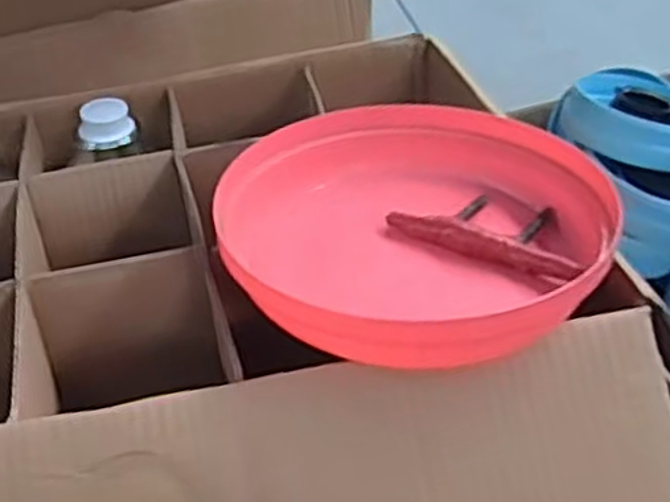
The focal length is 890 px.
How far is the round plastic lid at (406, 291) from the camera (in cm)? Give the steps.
Edges: (211, 223), (622, 223)
True size ≈ 25.9 cm
Size in pixels = 622 - 211 = 411 px
Distance from the camera = focal length × true size / size in pixels = 890 × 25.9 / 411 = 56.1 cm
